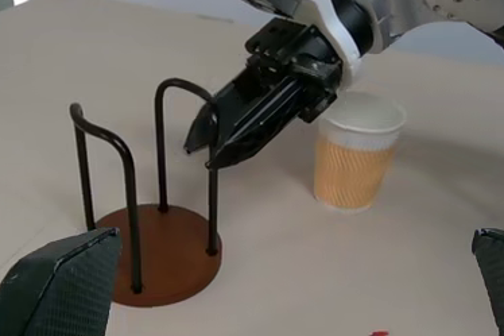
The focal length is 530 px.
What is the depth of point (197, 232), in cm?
40.8
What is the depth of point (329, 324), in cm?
35.0
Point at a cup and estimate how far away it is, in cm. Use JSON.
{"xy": [360, 130], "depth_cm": 39.8}
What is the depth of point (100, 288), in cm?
9.2
